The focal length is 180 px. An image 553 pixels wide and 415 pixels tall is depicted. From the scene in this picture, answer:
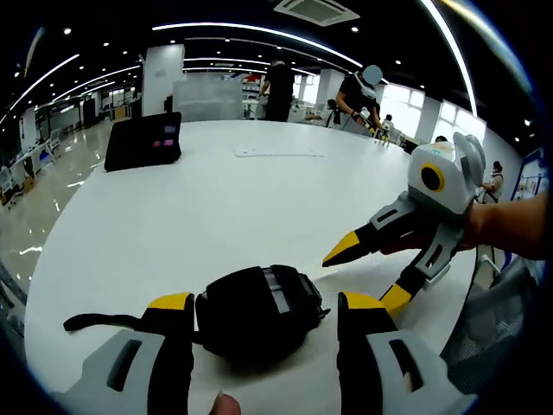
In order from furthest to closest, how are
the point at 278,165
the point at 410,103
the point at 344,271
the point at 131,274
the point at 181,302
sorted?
1. the point at 410,103
2. the point at 278,165
3. the point at 344,271
4. the point at 131,274
5. the point at 181,302

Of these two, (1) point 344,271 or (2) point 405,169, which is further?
(2) point 405,169

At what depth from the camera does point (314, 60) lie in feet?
14.065

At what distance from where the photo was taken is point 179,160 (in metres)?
0.417

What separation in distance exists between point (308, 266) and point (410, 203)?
141mm

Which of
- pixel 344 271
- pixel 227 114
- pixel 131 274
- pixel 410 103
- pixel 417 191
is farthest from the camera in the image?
pixel 410 103

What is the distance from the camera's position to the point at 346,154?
0.668 m

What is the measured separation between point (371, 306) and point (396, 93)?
6.564 meters

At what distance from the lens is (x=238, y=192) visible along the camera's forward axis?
12.85 inches

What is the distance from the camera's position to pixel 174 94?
80.2cm

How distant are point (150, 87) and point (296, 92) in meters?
4.966

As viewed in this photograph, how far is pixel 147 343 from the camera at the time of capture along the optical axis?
0.150 feet

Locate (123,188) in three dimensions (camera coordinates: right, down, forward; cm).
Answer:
(-31.2, -4.6, 29.2)

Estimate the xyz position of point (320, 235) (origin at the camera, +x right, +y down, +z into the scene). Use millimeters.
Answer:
(73, 38, 262)

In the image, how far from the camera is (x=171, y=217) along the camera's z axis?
249 mm

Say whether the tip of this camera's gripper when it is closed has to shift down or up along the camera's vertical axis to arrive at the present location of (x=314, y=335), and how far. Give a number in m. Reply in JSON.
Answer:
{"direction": "down", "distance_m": 0.063}

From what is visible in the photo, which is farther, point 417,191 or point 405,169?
point 405,169

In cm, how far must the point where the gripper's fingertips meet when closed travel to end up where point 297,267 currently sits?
10.0

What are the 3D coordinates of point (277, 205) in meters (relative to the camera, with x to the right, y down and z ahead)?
(0.010, -0.008, 0.309)

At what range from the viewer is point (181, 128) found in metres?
0.723

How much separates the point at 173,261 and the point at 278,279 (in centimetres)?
15.3

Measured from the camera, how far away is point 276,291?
9.3 cm

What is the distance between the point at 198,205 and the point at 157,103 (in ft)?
17.581

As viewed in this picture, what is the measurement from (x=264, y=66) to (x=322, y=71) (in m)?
2.057

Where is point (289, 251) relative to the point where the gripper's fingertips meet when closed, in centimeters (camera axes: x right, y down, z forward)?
(2.0, -0.6, 11.5)

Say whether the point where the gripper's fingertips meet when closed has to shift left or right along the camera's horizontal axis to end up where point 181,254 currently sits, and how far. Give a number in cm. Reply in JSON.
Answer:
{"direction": "left", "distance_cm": 11.4}

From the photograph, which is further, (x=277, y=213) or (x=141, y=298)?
(x=277, y=213)
